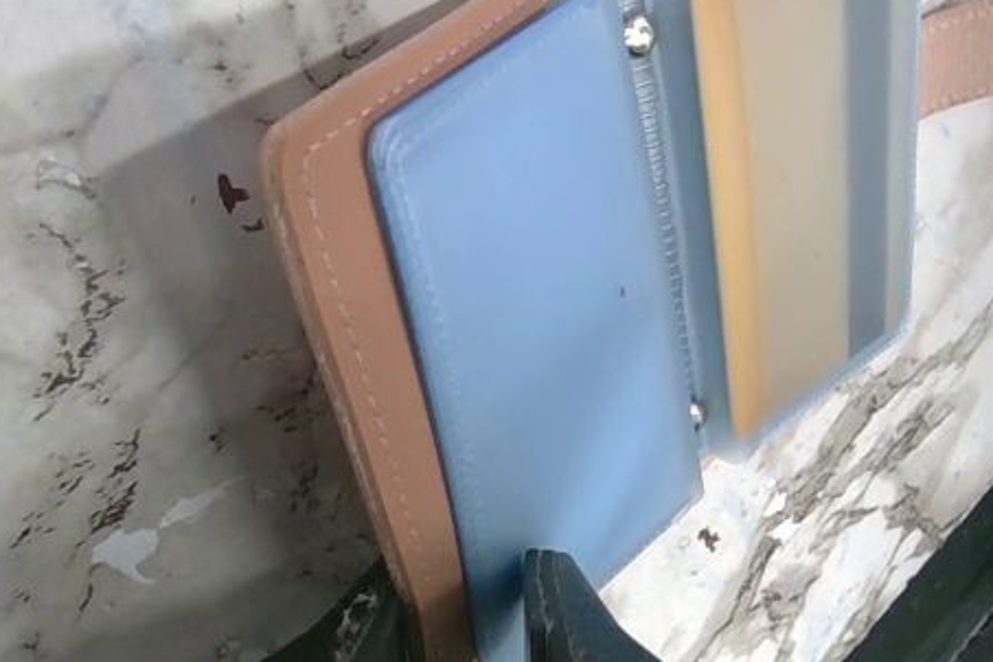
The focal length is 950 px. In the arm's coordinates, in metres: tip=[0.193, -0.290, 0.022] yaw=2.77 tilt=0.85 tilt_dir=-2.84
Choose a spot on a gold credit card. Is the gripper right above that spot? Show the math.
Gold credit card: pixel (768, 1)
Going straight down, the gripper lands at: (476, 571)
Error right in the image ≈ 0.061 m
Error up in the image ≈ 0.084 m
Image right, in the arm's axes = (cos(yaw), sin(yaw)) = (cos(2.77), sin(2.77)) = (-0.932, 0.363)
Image up, in the arm's axes = (-sin(yaw), cos(yaw)) = (-0.363, -0.932)
Move = error right * image right + error up * image up = 0.061 * (-0.932, 0.363) + 0.084 * (-0.363, -0.932) = (-0.087, -0.056) m
Goal = tip + move = (0.193, -0.290) + (-0.087, -0.056) = (0.106, -0.346) m
Length of the move = sqrt((-0.087)^2 + (-0.056)^2) = 0.103 m
Lined up (within 0.02 m)? 0.103 >= 0.02, so no
